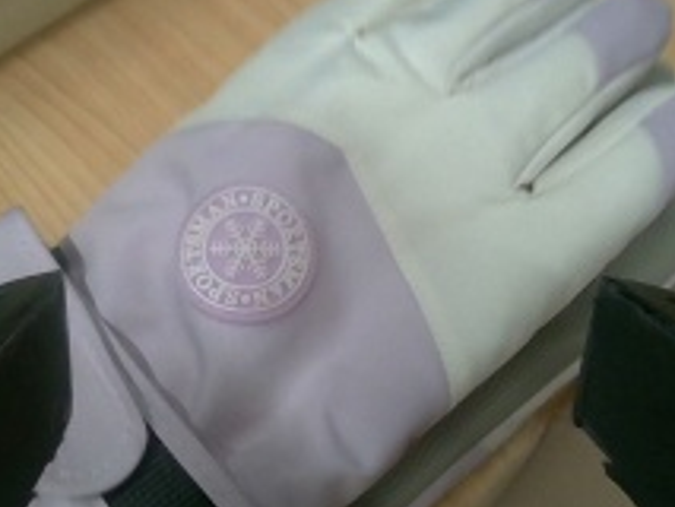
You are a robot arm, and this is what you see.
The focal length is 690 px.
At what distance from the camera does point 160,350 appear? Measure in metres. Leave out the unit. 0.136
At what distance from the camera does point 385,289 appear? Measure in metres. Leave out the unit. 0.142
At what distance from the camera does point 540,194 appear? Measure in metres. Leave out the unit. 0.155
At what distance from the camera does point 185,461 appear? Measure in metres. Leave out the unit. 0.123
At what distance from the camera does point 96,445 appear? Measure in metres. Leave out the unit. 0.123
